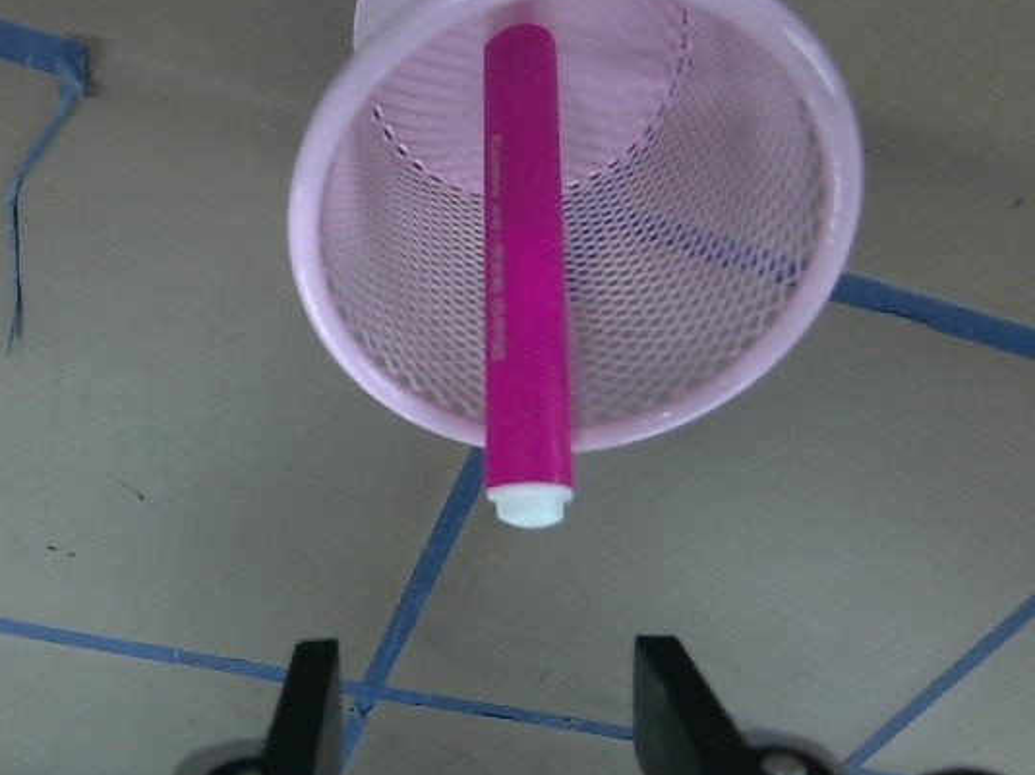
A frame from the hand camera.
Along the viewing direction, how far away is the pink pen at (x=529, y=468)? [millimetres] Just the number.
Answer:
150
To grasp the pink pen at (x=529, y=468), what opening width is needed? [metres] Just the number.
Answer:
0.014
